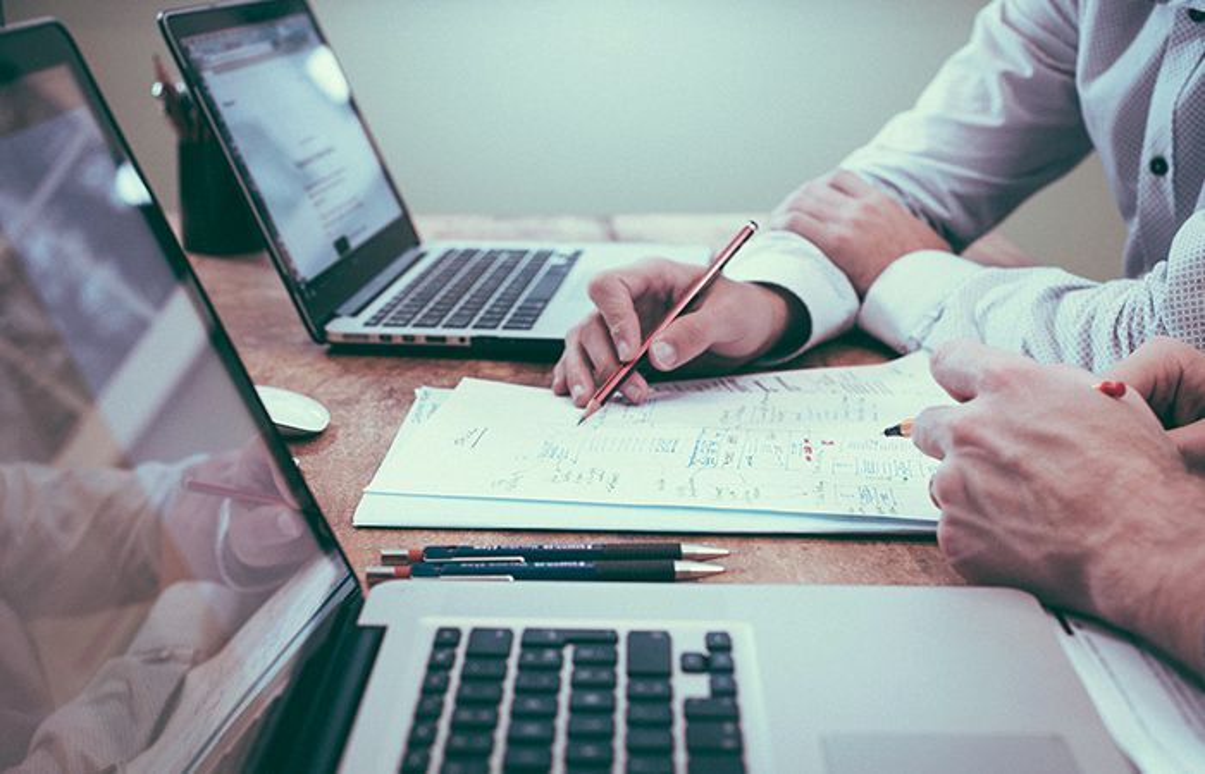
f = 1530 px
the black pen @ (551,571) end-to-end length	14.9 centimetres.
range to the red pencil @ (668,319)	82.3 centimetres.
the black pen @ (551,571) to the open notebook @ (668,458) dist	11.5 centimetres.
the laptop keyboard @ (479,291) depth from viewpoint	98.1 centimetres.
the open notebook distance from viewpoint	73.5 centimetres.
